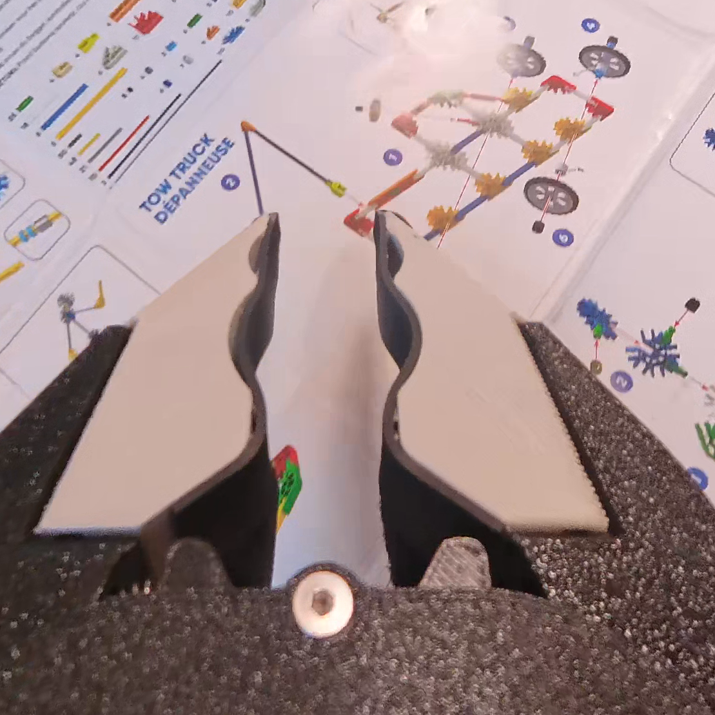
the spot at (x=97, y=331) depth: 17.1 cm.
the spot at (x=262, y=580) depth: 16.5 cm.
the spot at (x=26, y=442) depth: 7.4 cm.
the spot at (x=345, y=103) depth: 18.0 cm.
